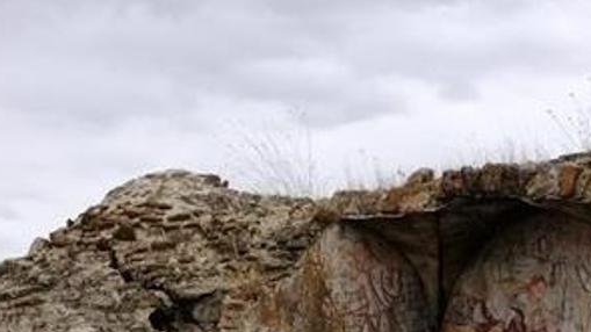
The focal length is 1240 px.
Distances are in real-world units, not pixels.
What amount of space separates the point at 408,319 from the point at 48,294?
235cm

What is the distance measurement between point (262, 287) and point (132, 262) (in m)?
0.77

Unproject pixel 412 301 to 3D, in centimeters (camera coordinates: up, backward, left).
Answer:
(-86, -787, -75)

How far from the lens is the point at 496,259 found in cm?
753

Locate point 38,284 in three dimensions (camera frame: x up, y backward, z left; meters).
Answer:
(-0.64, -6.75, 1.38)

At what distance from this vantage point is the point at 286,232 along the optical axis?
7320 mm

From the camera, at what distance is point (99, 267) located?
6.87 m

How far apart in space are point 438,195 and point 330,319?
100cm

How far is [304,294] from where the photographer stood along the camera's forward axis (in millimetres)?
7318

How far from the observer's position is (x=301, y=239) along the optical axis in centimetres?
738

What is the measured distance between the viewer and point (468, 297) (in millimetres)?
7721

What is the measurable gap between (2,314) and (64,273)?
402mm

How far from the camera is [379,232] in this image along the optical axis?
25.1 ft

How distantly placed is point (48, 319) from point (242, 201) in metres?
1.53

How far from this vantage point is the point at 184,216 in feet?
23.5

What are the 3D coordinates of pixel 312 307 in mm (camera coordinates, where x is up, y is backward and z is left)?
(-838, -7338, -103)

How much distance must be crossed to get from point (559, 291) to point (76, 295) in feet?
8.92

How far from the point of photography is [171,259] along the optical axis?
7047mm
